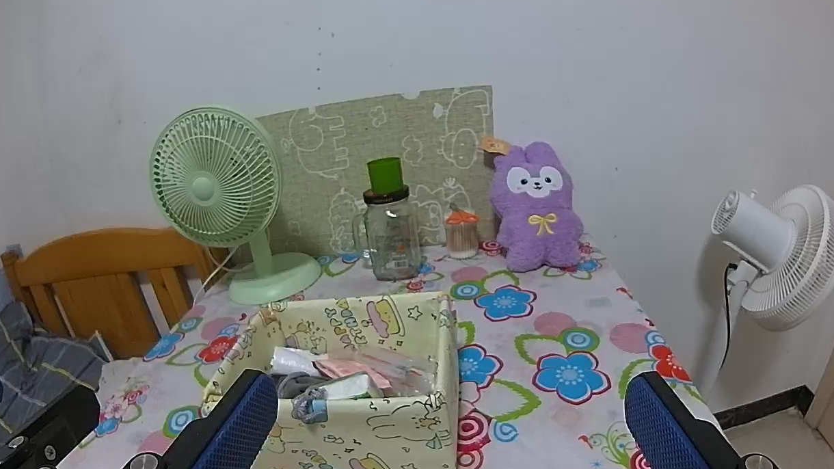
With the camera held level facing north, which way from centre lies the white floor fan seen at (x=793, y=244), west or east?
Answer:
East
Scanning the image from right to left, is the white floor fan seen at (x=793, y=244) passed before the purple plush bunny?
Answer:
Yes
Tracing a straight line with your finger from the purple plush bunny toward the green desk fan seen at (x=212, y=161), do you move right or left?
Answer:
Left
Rejecting the object shown lower in the frame, which of the green desk fan seen at (x=212, y=161) or the white floor fan seen at (x=793, y=244) would be chosen?
Answer:
The green desk fan
Imagine wiping the image blank with a sideways stroke beginning at the right border. Does the green desk fan seen at (x=212, y=161) vanish ahead of the centre point?
Answer:
No
